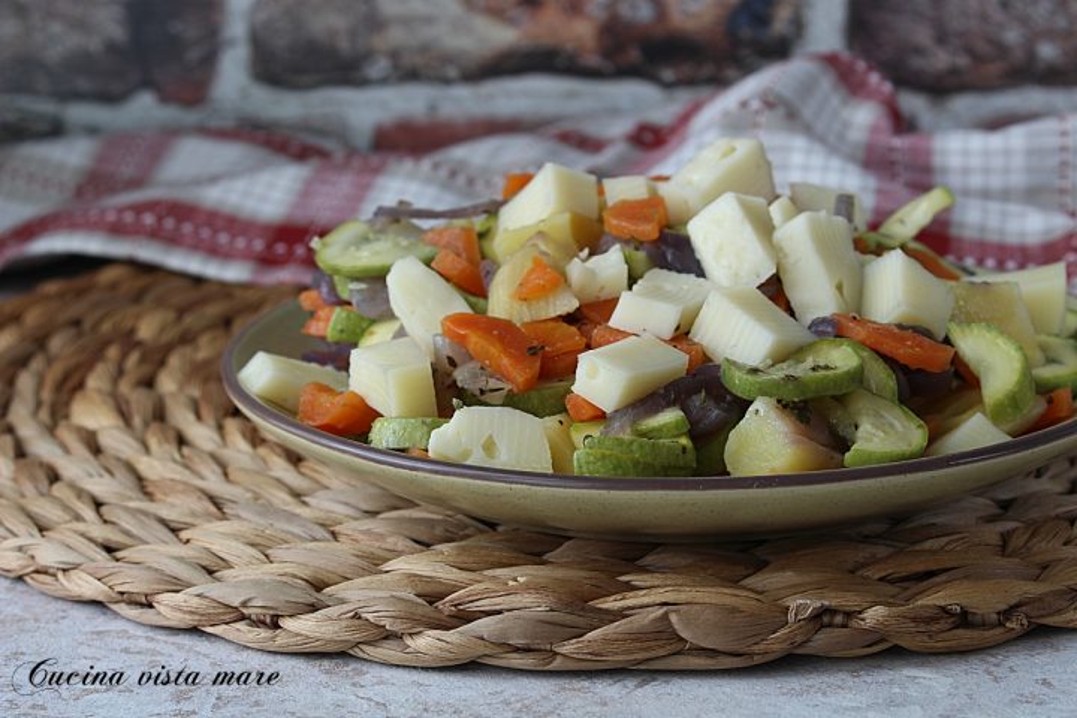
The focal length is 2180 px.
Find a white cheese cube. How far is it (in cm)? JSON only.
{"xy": [492, 439], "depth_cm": 50.2}
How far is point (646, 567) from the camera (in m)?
0.519
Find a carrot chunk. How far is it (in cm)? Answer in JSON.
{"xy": [896, 343], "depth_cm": 52.2}
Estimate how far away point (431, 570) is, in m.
0.518
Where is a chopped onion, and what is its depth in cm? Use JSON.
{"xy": [437, 213], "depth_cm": 60.1}
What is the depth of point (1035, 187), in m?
0.793
